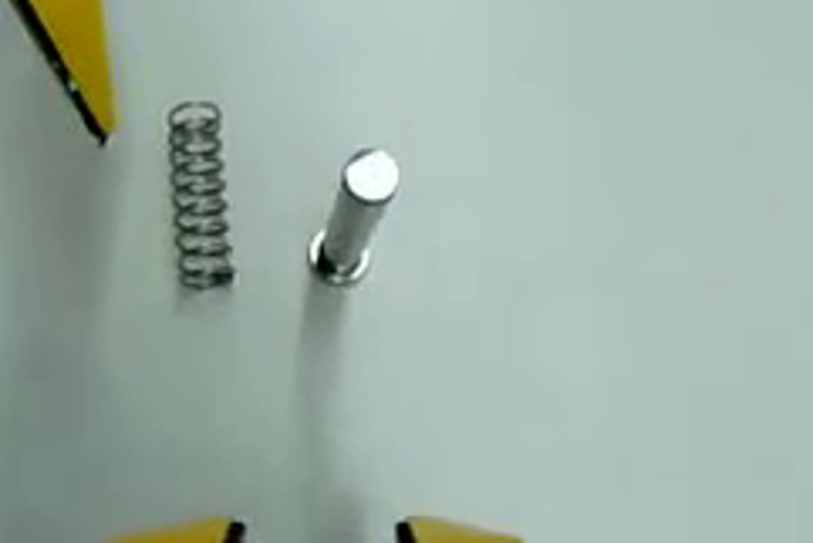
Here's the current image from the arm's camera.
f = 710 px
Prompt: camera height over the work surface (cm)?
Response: 19.1

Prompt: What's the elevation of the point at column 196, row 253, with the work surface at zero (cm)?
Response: 0.0

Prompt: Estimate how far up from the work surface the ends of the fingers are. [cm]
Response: 5.2

